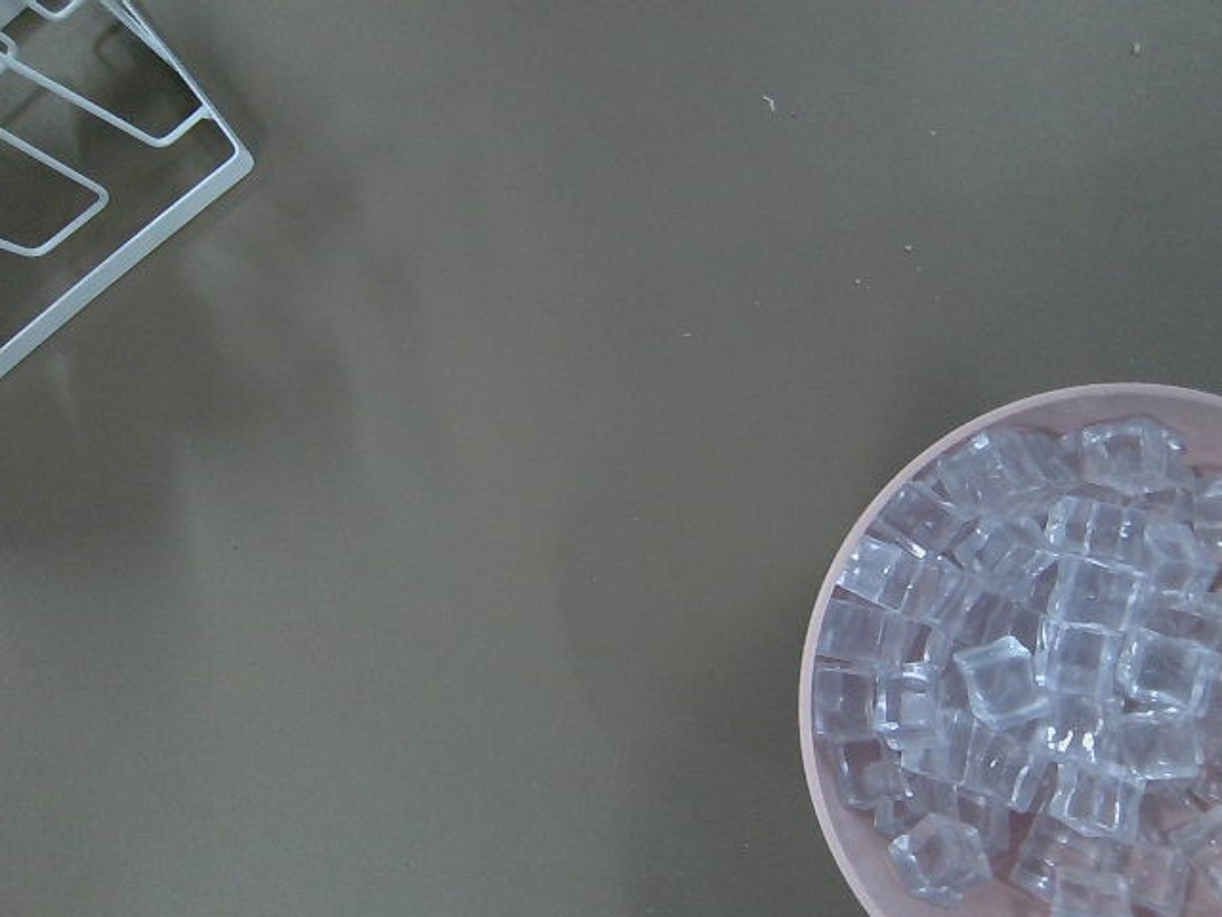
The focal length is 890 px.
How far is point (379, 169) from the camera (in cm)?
38.6
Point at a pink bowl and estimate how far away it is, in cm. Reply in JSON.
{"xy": [1066, 409], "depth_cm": 27.8}
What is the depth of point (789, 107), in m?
0.378
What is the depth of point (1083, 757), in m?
0.300
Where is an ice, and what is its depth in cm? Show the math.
Pixel: (1007, 698)
Edges: (988, 645), (1015, 724)
Size in the image = √((1015 − 988)² + (724 − 645)²) = 83 px
Physical size ≈ 2.8 cm
Distance from the camera = focal length × physical size / size in the image = 890 × 2.8 / 83 = 30.0 cm
